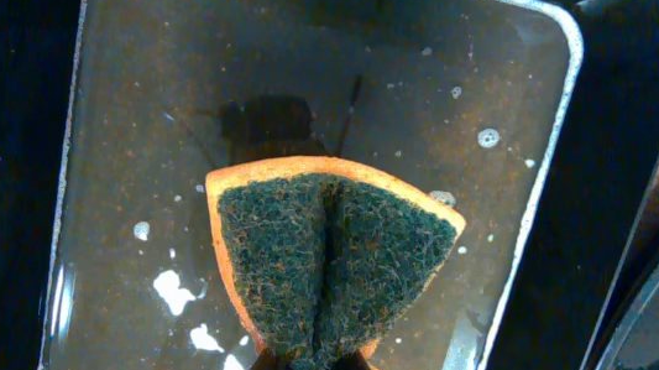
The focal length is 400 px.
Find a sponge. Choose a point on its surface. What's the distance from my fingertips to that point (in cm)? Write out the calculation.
Where the fingertips would meet: pixel (305, 348), depth ≈ 9.5 cm
Sponge: pixel (334, 238), depth ≈ 8.5 cm
Ahead = object depth - fingertip depth = 8.5 - 9.5 = -1.0 cm
Right of the fingertips ≈ 0.6 cm
Down from the fingertips ≈ -2.7 cm
Straight-line distance = sqrt(ahead^2 + right^2 + down^2) = sqrt((-1.0)^2 + 0.6^2 + (-2.7)^2) = 2.9 cm
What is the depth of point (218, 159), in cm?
14.0
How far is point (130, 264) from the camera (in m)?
0.144
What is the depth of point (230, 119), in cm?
13.8
